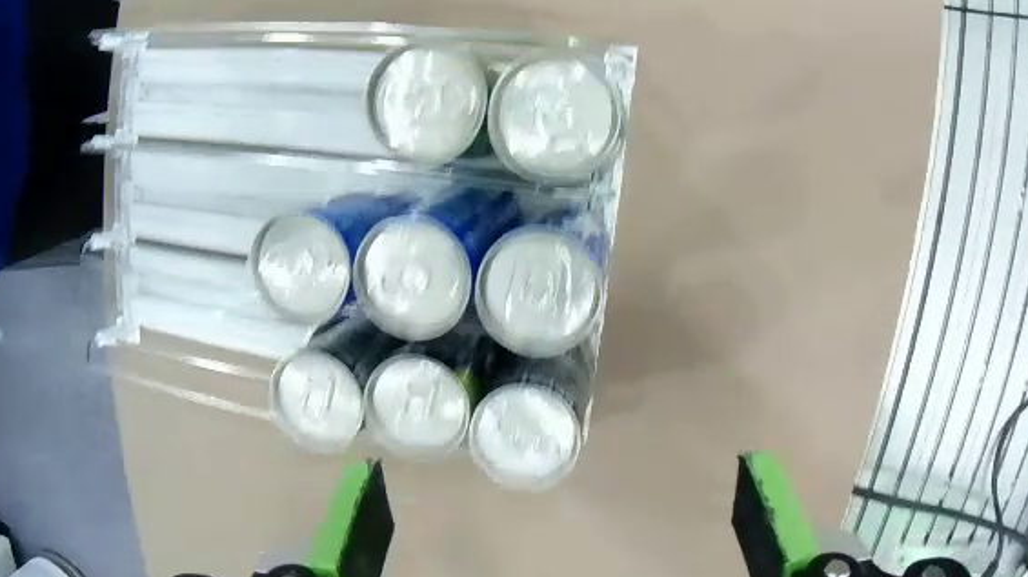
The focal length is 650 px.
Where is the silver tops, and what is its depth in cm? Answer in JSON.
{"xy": [415, 270], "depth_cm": 26.8}
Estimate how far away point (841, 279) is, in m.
0.391
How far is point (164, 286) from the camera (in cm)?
43.0
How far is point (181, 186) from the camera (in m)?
0.415
